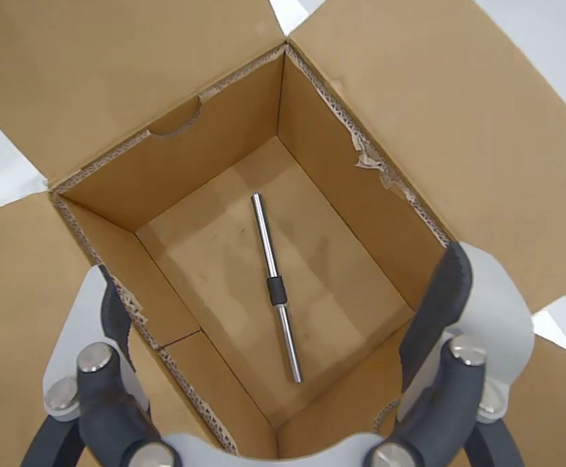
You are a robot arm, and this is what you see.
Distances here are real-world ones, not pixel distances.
distance the point at <383, 298> to the point at <86, 257> ... 31.2 cm
camera-nearest of the point at <74, 366> and the point at <86, 257> ... the point at <74, 366>
distance from the point at <395, 292> to the point at <184, 307> ... 24.9 cm
range to the point at <184, 307> ... 37.4 cm
proximity winner the point at <383, 298> vs the point at <137, 86> ... the point at <137, 86>
the point at <395, 292> z-depth ... 39.7 cm
